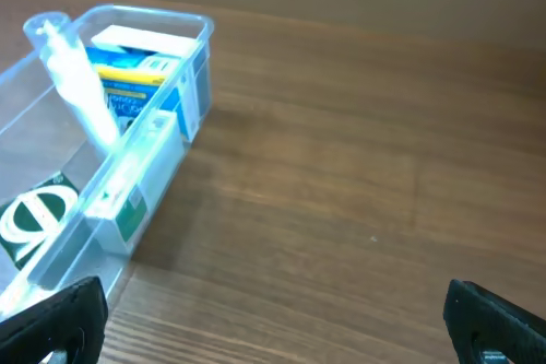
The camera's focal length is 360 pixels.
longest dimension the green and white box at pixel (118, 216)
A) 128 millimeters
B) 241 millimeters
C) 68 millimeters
A
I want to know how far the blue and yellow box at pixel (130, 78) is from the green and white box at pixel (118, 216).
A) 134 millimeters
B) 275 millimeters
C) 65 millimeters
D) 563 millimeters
A
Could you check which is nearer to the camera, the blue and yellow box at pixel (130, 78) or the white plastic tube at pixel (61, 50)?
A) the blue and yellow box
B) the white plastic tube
B
